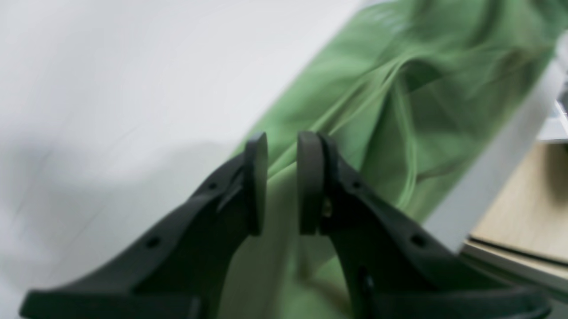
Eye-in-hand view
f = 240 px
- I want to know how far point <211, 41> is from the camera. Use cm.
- 15.0 cm
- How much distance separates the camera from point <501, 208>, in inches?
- 39.6 in
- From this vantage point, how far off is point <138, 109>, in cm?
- 14.5 cm
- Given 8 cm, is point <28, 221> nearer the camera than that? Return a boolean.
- False
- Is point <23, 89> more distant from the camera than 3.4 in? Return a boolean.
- True
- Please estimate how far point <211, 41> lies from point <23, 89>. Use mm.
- 111 mm
